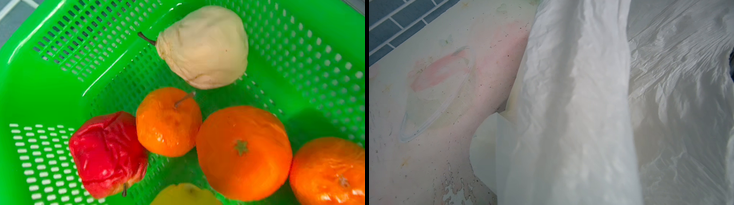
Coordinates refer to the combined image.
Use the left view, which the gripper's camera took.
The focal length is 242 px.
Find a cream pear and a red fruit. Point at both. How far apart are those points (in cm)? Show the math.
Cream pear: at (204, 46), depth ≈ 19.4 cm
Red fruit: at (107, 154), depth ≈ 20.3 cm
Difference in the image plane ≈ 11.5 cm
Depth difference = 20.3 − 19.4 = 0.9 cm
Distance = √(difference in the image plane² + depth difference²) = √(11.5² + 0.9²) = 11.5 cm
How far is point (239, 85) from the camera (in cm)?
24.3
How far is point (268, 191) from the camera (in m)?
0.173
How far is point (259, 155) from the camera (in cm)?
17.1
